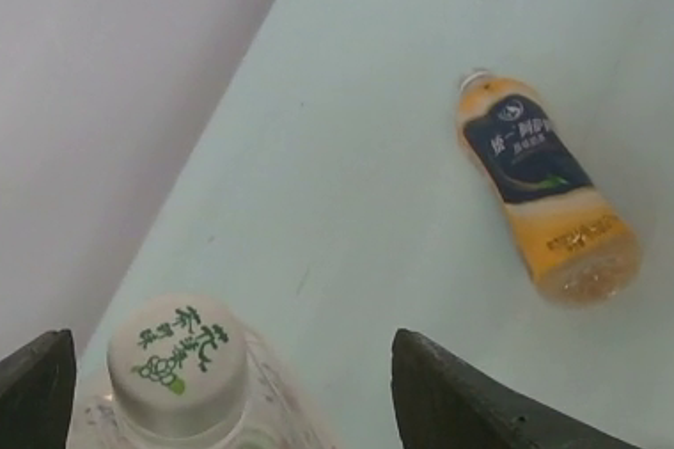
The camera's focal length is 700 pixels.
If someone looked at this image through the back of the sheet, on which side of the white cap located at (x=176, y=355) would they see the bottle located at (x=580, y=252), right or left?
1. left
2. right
1.
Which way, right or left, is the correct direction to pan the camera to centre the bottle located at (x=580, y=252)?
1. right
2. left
1.
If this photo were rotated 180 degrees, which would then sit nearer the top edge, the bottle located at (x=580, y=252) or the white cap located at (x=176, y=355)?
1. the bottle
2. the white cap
2.
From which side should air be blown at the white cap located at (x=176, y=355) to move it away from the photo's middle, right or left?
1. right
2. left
1.
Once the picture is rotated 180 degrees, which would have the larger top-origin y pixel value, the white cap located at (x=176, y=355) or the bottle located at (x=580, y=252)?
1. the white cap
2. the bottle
2.
